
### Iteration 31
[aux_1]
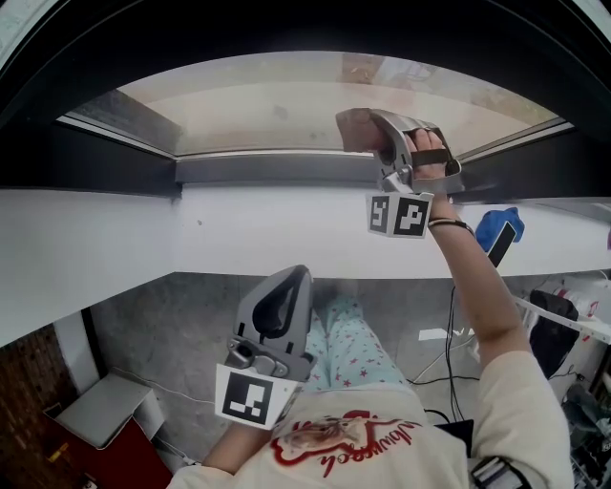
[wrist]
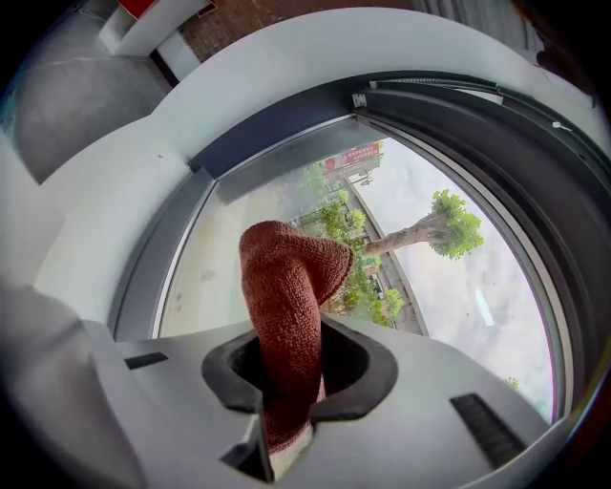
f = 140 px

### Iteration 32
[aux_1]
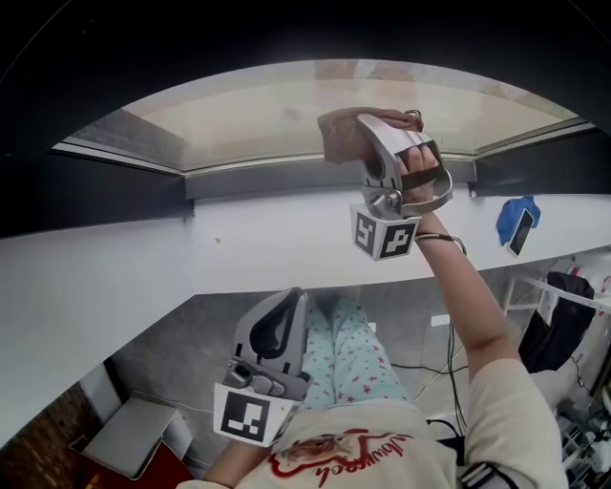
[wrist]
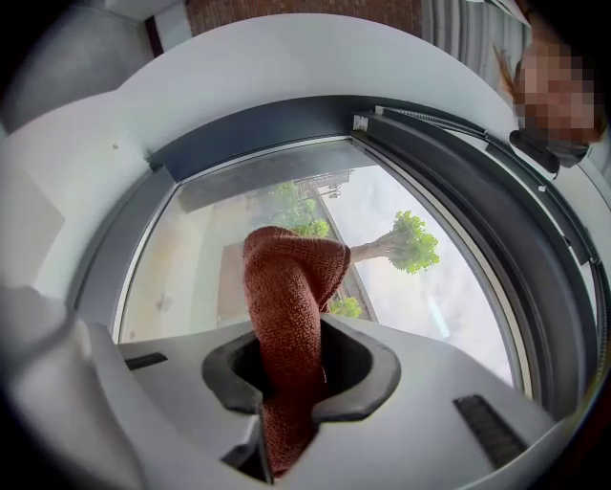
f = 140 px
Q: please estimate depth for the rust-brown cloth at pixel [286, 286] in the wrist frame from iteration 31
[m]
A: 0.073 metres
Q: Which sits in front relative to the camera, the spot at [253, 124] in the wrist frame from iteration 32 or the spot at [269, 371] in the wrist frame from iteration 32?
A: the spot at [269, 371] in the wrist frame from iteration 32
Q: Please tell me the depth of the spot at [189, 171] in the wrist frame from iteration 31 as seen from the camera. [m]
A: 0.430 metres
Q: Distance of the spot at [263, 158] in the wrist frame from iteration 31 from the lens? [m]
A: 0.465 metres
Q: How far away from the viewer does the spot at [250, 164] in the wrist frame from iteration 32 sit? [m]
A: 0.381 metres
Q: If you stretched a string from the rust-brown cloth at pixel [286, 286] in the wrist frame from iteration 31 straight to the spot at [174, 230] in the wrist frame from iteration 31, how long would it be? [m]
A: 0.399 metres
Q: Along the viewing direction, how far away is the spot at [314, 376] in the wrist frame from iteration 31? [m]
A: 0.061 metres
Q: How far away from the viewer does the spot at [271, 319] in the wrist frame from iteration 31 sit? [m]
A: 0.066 metres
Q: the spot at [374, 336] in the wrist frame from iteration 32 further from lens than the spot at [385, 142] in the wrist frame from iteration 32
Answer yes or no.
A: no
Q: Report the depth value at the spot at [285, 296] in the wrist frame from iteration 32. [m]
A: 0.073 metres
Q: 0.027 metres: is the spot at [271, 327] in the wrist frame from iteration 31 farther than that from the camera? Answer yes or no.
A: yes
